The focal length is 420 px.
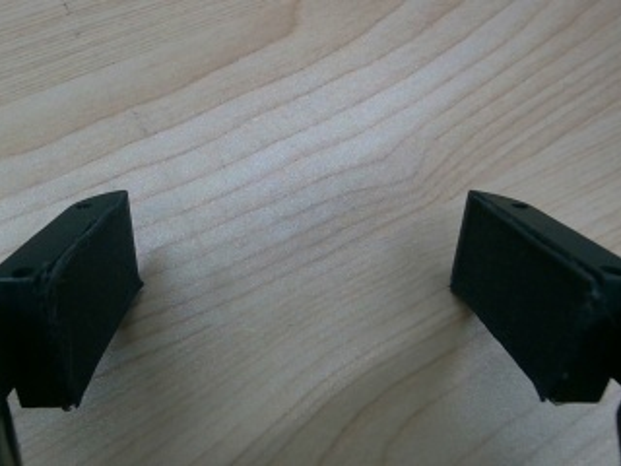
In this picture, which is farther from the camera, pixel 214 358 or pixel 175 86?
pixel 175 86

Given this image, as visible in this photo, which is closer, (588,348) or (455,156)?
(588,348)

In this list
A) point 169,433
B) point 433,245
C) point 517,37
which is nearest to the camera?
point 169,433

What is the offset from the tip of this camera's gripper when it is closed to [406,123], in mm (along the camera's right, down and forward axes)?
(28, -39, 13)

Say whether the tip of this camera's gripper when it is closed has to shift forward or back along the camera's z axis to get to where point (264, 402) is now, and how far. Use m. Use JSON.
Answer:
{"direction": "back", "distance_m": 0.022}

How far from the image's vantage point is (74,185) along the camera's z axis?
105 mm

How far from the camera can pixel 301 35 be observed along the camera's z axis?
0.443 ft

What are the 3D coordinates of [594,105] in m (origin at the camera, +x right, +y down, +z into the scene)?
(0.087, -0.039, 0.137)

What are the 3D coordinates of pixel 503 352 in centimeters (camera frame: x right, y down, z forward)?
(4.5, 2.8, 10.2)

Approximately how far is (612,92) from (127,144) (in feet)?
0.49

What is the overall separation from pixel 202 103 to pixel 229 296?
0.191 ft

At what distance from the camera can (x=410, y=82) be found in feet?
0.43

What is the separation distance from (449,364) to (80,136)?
11.2 centimetres

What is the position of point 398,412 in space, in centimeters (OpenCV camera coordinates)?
(1.9, 3.9, 9.4)

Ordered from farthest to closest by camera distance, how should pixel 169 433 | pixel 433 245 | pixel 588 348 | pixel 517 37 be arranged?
pixel 517 37, pixel 433 245, pixel 169 433, pixel 588 348

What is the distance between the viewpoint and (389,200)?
11.5cm

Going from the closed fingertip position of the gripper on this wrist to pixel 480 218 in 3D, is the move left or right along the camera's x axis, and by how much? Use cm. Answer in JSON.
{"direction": "right", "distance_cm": 3.4}

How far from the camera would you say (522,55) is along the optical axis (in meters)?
0.14

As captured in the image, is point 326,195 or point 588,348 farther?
point 326,195

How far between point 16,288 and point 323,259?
0.07 m

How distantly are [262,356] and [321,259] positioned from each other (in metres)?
0.03

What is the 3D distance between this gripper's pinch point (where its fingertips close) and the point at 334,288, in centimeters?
1.3

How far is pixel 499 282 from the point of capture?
83 millimetres

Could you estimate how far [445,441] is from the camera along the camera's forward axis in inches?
3.65

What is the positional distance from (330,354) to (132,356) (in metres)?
0.04

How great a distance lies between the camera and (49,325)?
61 mm

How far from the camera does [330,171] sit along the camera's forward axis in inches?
4.58
